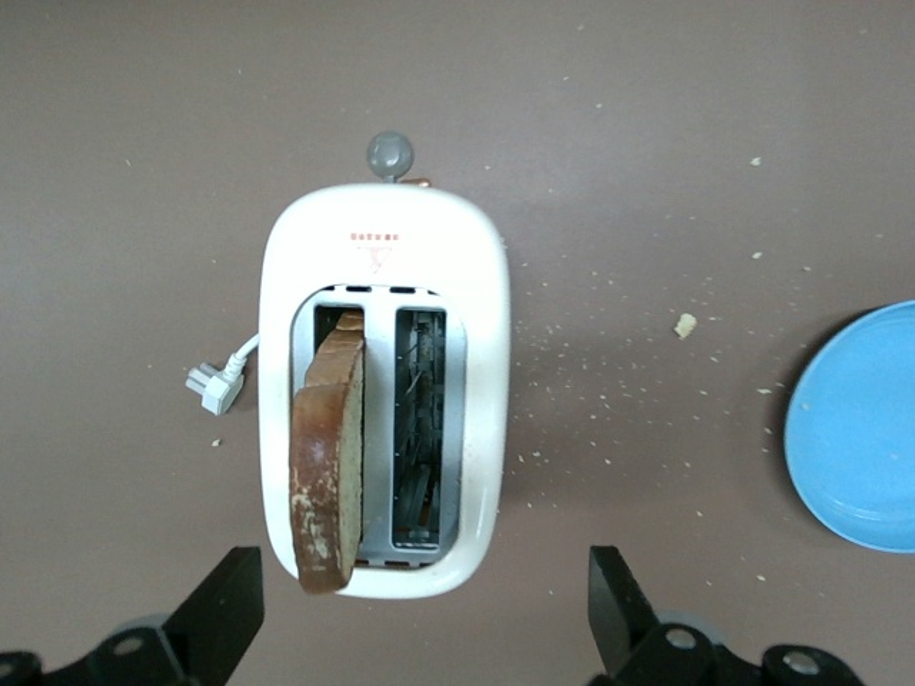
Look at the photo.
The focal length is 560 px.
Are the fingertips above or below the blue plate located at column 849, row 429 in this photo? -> In the photo, the fingertips are below the blue plate located at column 849, row 429.
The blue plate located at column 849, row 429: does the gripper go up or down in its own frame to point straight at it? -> Move down.
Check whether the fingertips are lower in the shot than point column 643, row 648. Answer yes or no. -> No.
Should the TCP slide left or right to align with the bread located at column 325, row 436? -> It's left for the bread located at column 325, row 436.
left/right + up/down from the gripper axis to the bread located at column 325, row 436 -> Move the gripper 4.2 cm to the left and 2.4 cm up.
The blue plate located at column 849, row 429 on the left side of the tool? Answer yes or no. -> no
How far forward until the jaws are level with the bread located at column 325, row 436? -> 5.1 cm from the fingertips.
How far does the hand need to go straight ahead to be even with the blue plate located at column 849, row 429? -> The blue plate located at column 849, row 429: 26.7 cm.
